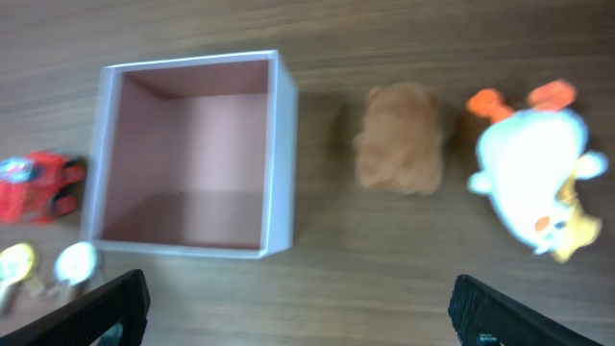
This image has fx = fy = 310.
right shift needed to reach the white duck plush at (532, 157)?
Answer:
Yes
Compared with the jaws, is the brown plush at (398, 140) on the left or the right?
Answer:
Right, no doubt.
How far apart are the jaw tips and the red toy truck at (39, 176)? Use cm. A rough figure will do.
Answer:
Looks like 44 cm.
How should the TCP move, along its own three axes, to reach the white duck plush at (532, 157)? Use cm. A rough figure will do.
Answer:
Shift 19 cm right, 3 cm down and 17 cm forward.
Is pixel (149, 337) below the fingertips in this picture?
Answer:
Yes.
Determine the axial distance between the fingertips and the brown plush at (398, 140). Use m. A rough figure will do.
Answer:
Around 0.18 m forward.
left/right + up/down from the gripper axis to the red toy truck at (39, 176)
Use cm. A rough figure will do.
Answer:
Aligning the claw with the red toy truck at (39, 176) in the gripper's frame takes 33 cm left and 9 cm down.
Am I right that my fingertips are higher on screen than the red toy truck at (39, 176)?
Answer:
No.
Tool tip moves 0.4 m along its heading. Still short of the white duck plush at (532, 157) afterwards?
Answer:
No
